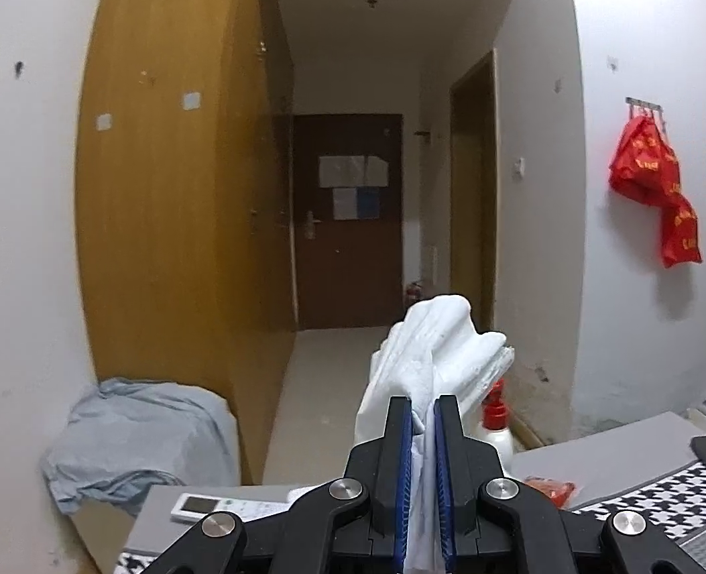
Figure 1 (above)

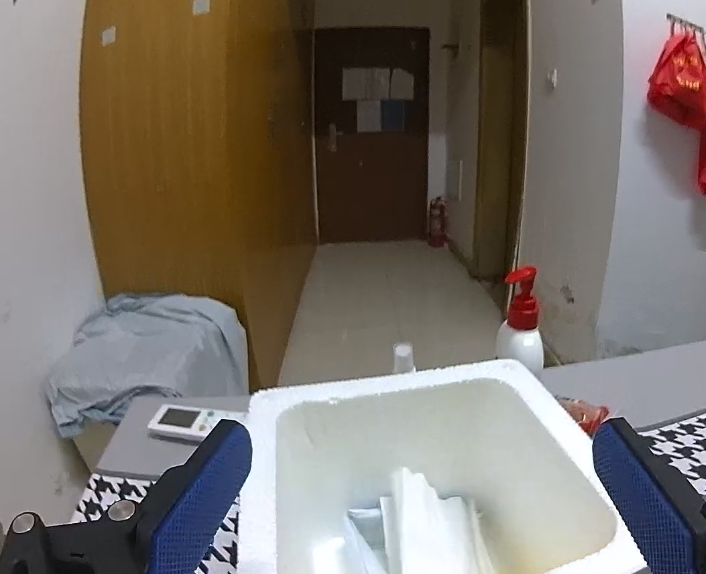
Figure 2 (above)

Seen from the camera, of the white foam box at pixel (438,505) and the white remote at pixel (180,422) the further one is the white remote.
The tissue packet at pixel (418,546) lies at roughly 0.23 m from the camera.
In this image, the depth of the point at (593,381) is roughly 0.47 m.
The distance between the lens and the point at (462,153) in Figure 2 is 3.03 m.
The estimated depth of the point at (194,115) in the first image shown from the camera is 1.25 m.
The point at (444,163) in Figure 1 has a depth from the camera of 2.97 m.
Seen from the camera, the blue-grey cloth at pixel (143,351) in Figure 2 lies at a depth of 1.10 m.
